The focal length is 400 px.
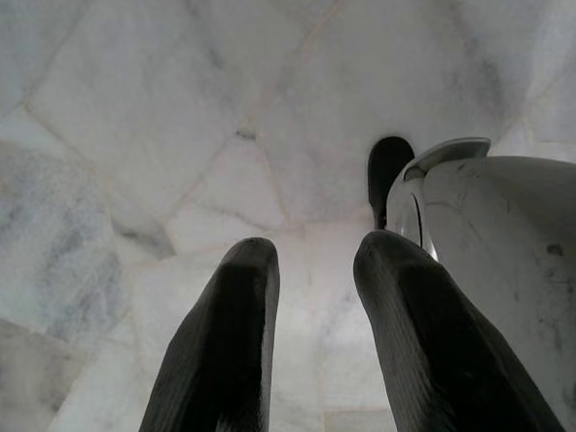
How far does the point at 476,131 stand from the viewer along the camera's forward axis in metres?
0.601

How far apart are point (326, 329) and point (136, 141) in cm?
44.8

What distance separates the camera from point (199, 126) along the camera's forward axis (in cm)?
64.9

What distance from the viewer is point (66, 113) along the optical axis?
2.221 ft

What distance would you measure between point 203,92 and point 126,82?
132 millimetres

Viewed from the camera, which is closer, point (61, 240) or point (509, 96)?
point (509, 96)

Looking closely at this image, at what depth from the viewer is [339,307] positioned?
2.175ft

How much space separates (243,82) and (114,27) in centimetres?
23.1

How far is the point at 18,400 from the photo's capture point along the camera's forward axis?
778 mm

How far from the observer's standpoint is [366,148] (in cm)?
61.9

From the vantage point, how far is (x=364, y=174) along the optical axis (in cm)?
62.6

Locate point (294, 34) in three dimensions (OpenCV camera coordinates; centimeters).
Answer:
(1.0, -27.6, 61.0)

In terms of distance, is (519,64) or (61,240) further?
(61,240)

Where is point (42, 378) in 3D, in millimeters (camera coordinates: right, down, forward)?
(-474, 313, 763)

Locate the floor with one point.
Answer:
(121,135)

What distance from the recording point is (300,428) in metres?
0.705

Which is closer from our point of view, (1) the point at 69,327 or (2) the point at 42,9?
(2) the point at 42,9

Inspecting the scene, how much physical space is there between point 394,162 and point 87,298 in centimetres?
59.0
